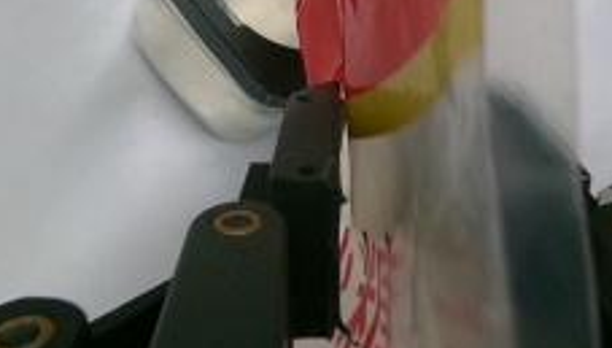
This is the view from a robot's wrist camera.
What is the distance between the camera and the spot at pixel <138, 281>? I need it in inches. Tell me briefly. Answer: In camera coordinates, the spot at pixel <138, 281> has a depth of 9.2 inches.
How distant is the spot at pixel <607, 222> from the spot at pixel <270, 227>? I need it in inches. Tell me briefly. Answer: Straight-line distance, the spot at pixel <270, 227> to the spot at pixel <607, 222>: 1.7 inches.
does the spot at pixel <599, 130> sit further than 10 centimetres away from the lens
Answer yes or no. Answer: Yes
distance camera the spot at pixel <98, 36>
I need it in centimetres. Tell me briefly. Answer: Measured from the camera, the spot at pixel <98, 36> is 23.7 centimetres away.
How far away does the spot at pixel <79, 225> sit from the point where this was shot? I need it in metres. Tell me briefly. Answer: From the lens, the spot at pixel <79, 225> is about 0.228 metres away.
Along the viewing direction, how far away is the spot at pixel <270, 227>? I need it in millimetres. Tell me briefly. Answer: The distance from the camera to the spot at pixel <270, 227> is 75 millimetres.
